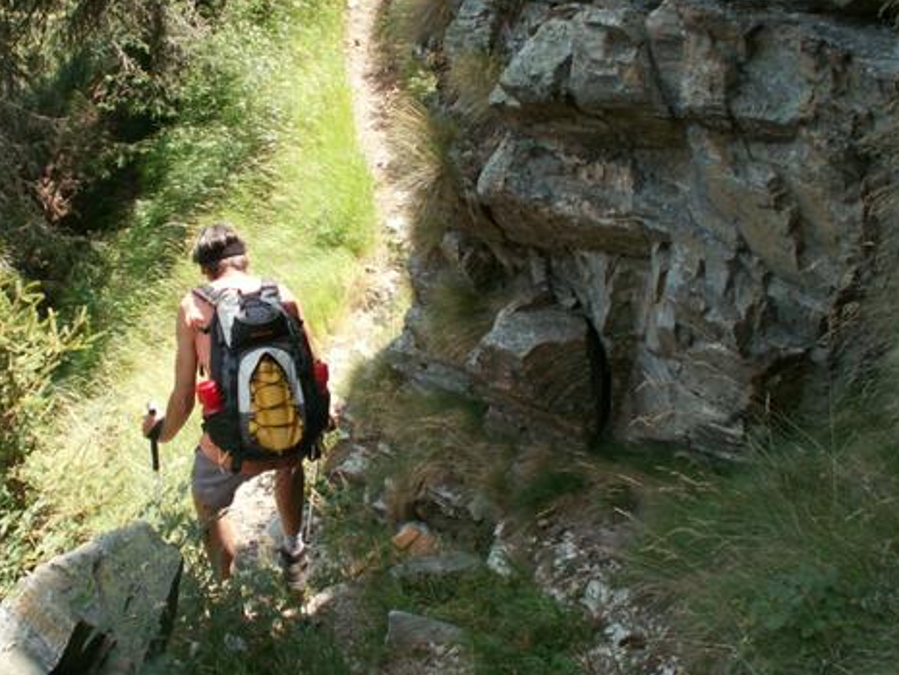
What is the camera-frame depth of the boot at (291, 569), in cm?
515.0
